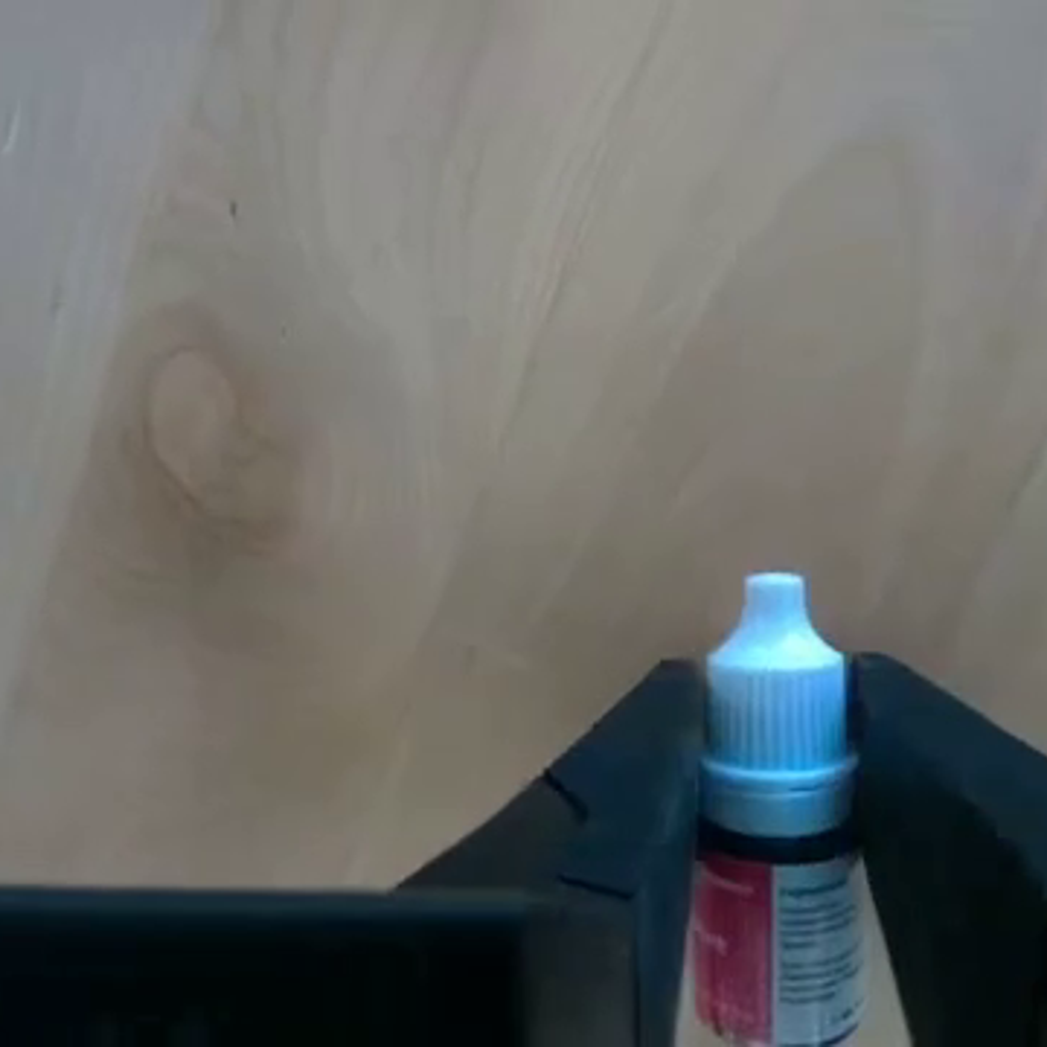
Answer: to be horizontally centred in the photo, the white cap at (780,766) moves left.
From the small bottle at (775,876), the spot where the white cap at (780,766) is lies, in the camera's frame, 0.001 meters right, 0.011 meters up and 0.000 meters back.
